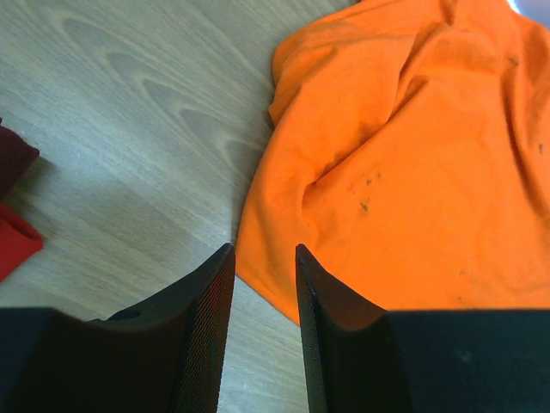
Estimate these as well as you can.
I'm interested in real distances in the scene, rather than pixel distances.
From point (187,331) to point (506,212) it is 0.414 m.
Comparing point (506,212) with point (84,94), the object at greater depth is point (506,212).
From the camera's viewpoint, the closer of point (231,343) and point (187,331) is point (187,331).
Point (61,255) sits 0.189 m from the camera.
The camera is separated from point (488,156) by 0.360 m.
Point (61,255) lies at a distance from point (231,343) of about 0.122 m.
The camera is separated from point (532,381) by 0.029 m.
